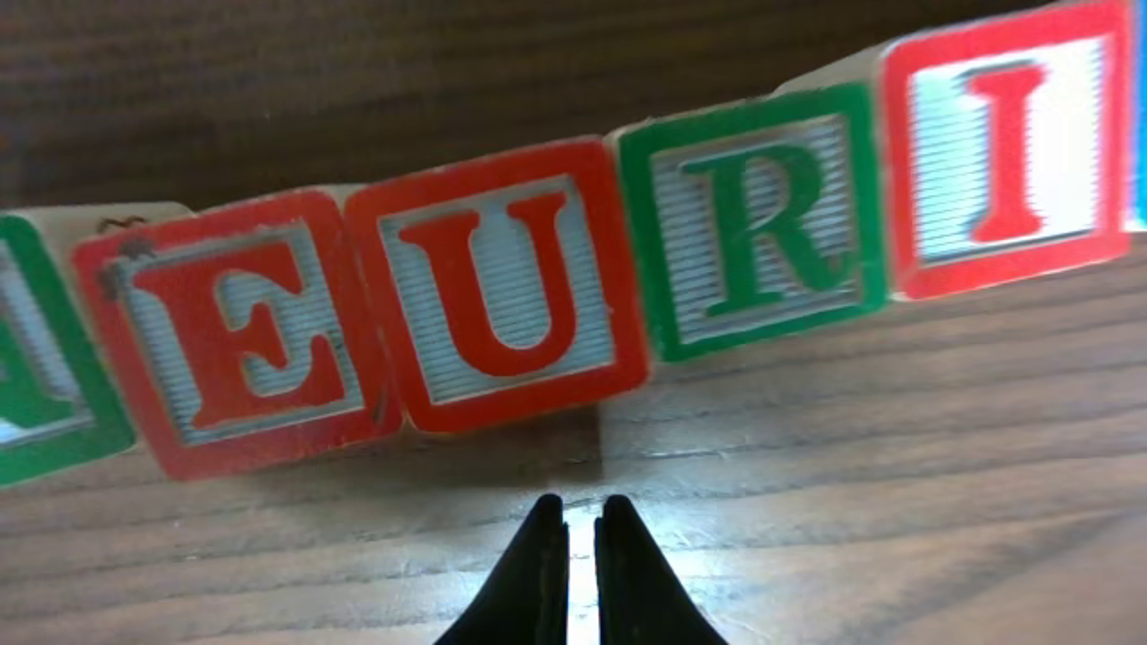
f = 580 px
**The green-faced block @ 750,185 less wide than 6 centimetres? Write 1 for yes and 0 for no.**
1

